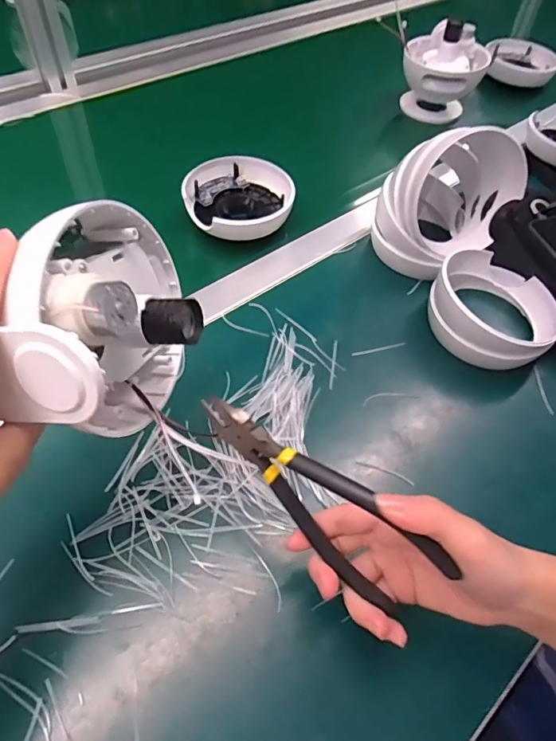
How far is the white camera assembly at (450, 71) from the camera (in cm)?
67.2
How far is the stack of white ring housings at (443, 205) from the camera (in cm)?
46.4
